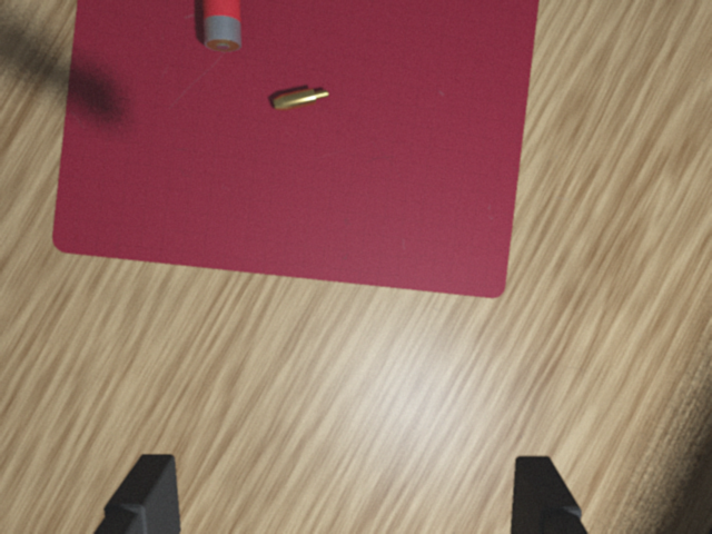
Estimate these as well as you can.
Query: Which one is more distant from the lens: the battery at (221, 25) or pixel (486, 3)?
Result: Probably pixel (486, 3).
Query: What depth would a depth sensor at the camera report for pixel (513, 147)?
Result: About 450 mm from the camera.
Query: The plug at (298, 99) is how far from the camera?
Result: I'd estimate 405 mm.
